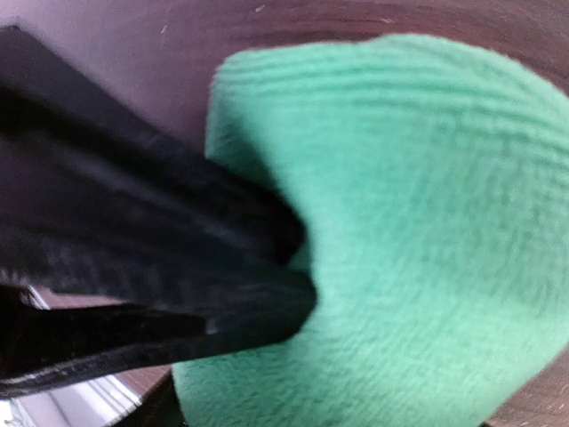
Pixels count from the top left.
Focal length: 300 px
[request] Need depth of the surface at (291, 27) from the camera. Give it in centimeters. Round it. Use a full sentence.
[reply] The estimated depth of the surface at (291, 27) from the camera is 8 centimeters.
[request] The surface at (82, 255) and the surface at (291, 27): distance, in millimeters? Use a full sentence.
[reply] The distance of the surface at (82, 255) from the surface at (291, 27) is about 86 millimeters.
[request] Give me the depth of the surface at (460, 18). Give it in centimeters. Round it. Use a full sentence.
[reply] Measured from the camera, the surface at (460, 18) is 6 centimeters away.
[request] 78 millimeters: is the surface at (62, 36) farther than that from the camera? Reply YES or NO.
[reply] YES
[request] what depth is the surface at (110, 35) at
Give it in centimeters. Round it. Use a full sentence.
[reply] The distance between the lens and the surface at (110, 35) is 12 centimeters.
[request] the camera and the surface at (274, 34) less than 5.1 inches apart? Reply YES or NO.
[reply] YES
